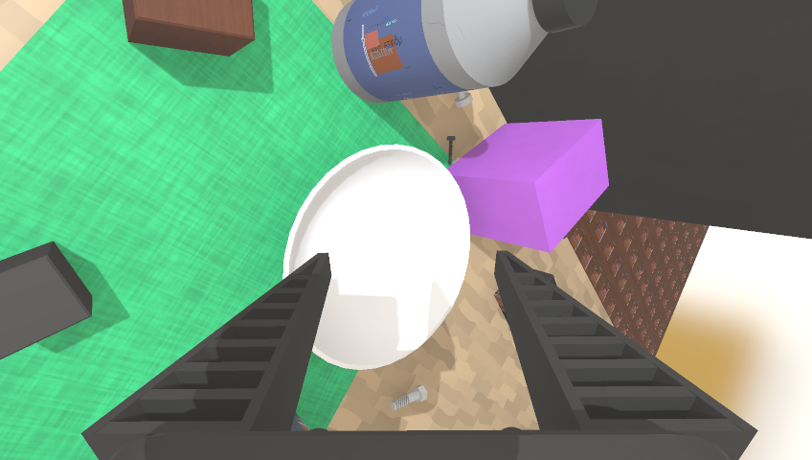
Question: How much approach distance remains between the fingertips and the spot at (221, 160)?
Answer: 0.079 m.

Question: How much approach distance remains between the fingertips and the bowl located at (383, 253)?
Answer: 0.123 m.

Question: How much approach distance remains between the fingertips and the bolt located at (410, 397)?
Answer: 0.100 m.

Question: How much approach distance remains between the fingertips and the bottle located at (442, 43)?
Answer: 0.069 m.

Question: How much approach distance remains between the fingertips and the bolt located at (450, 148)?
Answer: 0.187 m.

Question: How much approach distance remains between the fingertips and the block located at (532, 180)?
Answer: 0.115 m.

